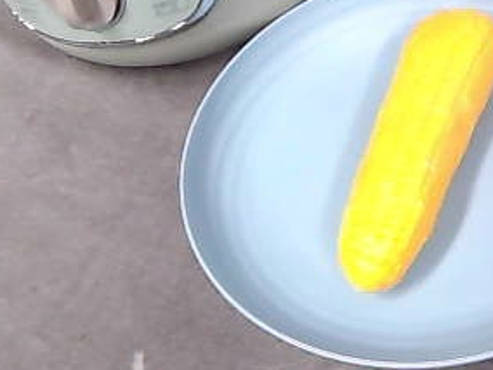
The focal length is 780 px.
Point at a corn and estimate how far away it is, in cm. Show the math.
Position in the image: (450, 65)
Opposite edges: (359, 289), (470, 10)
Span in pixels = √((470 - 359)² + (289 - 10)²) = 300 px
True span ≈ 12.9 cm
Depth = focal length · true span / span in pixels = 780 · 12.9 / 300 = 33.5 cm
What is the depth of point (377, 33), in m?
0.382
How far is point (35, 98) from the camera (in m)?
0.470
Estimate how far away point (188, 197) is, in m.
0.366
